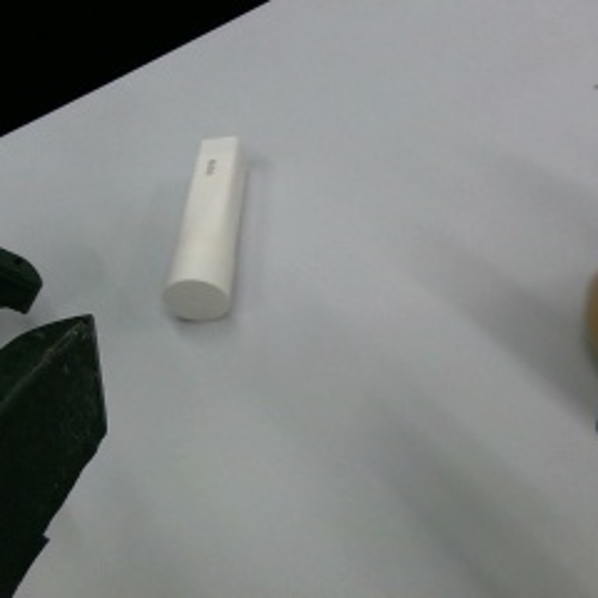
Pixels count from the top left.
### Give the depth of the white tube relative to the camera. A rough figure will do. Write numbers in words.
Twenty centimetres.

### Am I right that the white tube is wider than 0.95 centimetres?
Yes.

